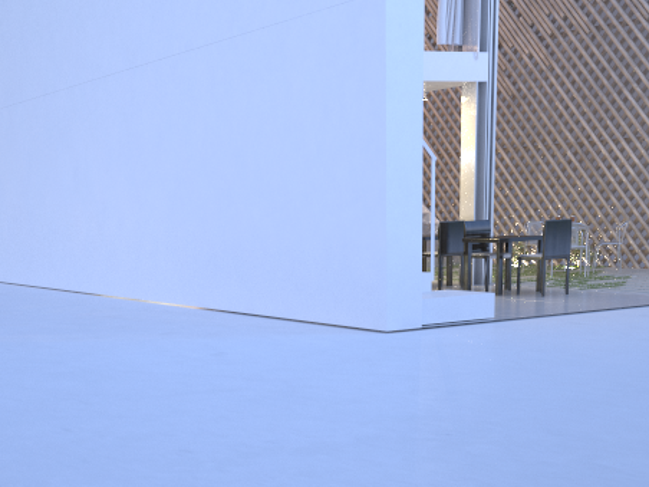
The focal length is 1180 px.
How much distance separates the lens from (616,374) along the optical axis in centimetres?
403

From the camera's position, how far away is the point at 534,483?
2.50m

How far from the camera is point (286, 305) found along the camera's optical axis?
20.7 feet

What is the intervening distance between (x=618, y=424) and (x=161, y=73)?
192 inches

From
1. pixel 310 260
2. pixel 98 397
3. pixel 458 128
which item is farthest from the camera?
pixel 458 128

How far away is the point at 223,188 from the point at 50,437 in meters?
3.75

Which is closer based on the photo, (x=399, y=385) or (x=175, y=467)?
(x=175, y=467)

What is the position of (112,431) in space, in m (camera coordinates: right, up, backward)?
(-0.58, -0.50, -3.26)

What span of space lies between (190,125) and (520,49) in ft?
12.8

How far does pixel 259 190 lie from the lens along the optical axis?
6.51m

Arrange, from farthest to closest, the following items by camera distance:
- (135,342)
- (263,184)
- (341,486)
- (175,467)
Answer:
(263,184) > (135,342) > (175,467) > (341,486)

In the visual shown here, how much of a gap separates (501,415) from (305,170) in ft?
9.67

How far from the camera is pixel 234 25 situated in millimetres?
6655

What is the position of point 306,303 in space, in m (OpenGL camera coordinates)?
(-0.09, -0.30, -6.13)

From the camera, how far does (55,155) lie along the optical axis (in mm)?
9229

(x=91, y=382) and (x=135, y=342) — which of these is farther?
(x=135, y=342)

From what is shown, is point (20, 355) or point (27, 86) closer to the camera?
point (20, 355)

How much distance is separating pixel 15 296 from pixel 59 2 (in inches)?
78.5

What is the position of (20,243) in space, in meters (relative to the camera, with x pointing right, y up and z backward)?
(-2.52, 0.00, -10.17)

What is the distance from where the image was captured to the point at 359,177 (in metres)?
5.68

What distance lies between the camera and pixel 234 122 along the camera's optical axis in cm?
671

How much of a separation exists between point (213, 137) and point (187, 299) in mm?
998

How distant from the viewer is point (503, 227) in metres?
10.4
